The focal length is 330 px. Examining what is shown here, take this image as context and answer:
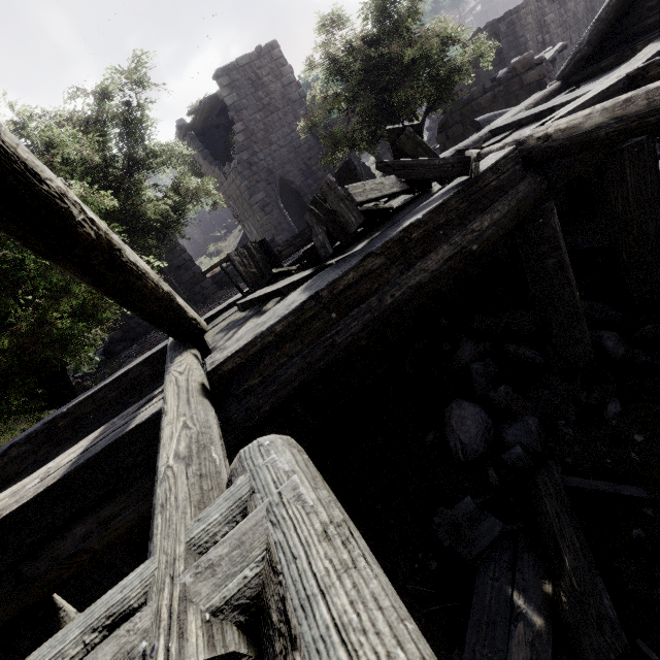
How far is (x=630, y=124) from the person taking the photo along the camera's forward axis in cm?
311

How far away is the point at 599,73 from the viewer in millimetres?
6496

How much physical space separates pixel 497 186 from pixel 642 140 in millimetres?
2723

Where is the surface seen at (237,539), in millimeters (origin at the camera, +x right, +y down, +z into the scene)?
(-318, 722, 1136)

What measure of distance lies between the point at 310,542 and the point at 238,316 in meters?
3.90

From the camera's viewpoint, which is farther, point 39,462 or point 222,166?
point 222,166

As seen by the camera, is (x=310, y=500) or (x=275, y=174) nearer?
(x=310, y=500)

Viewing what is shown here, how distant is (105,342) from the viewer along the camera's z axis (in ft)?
52.9

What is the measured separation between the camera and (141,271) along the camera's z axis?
2963 mm

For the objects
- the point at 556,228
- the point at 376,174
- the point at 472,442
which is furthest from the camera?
the point at 376,174

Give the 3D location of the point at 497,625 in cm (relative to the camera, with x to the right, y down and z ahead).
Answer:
(177, 312, 348)

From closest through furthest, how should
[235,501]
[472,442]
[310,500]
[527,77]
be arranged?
[310,500] → [235,501] → [472,442] → [527,77]

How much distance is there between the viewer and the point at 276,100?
59.7ft

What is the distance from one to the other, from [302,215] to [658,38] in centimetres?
2208

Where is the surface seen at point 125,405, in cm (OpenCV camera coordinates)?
(-304, 112, 489)

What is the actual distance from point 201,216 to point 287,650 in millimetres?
64667

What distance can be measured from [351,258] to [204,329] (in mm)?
2523

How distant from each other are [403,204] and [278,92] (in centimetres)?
1793

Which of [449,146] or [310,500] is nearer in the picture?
[310,500]

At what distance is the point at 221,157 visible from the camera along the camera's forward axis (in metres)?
22.4

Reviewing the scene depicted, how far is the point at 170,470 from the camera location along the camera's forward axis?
1.76 m

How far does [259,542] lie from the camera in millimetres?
1086

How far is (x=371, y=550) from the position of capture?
491 centimetres
